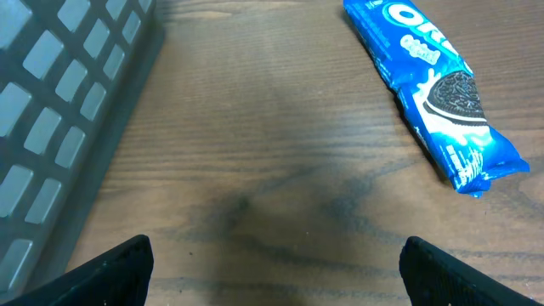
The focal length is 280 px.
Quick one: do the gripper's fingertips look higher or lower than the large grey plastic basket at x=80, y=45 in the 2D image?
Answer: Lower.
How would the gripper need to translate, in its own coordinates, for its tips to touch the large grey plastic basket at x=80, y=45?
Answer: Left: 119 millimetres; up: 58 millimetres; forward: 110 millimetres.
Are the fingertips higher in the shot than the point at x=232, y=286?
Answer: Yes.
